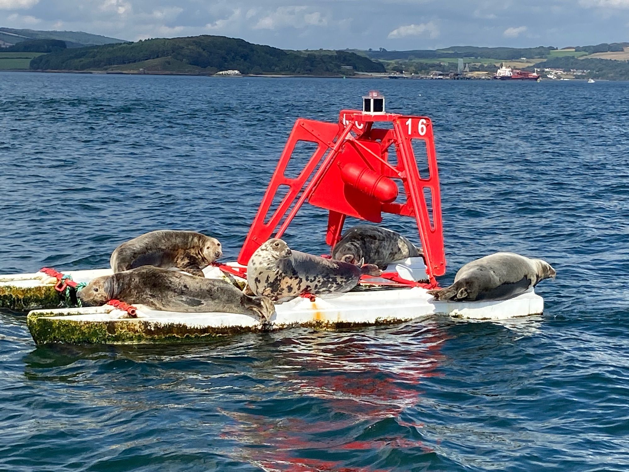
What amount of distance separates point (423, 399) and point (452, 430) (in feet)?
2.80

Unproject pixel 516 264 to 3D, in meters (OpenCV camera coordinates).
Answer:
(3.31, 0.47, 13.80)

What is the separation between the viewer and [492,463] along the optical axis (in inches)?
344

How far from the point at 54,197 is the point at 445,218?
35.7ft

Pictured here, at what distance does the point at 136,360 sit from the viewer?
36.9 feet

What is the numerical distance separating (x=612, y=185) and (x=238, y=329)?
19.7m

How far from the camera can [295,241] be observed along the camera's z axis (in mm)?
19031

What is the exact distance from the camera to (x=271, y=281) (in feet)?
42.2

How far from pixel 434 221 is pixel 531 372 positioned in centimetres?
354

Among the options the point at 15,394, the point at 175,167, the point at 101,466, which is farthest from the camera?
the point at 175,167

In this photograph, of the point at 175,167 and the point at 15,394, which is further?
the point at 175,167

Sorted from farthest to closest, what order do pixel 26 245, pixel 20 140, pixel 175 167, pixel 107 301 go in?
pixel 20 140
pixel 175 167
pixel 26 245
pixel 107 301

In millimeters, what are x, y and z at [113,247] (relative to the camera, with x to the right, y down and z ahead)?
(-4250, 236, 17812)

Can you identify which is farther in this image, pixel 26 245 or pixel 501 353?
pixel 26 245

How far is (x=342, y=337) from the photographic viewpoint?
1239cm

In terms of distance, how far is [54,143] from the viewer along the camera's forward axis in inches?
1475

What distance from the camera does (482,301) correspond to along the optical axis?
13.2 metres

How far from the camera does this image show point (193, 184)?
27531 millimetres

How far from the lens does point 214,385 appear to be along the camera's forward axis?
10508mm

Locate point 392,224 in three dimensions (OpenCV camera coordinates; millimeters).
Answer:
(2057, -301, 22125)

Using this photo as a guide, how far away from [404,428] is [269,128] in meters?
42.3

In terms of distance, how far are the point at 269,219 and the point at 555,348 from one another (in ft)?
39.1

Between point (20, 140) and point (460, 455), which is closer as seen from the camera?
point (460, 455)
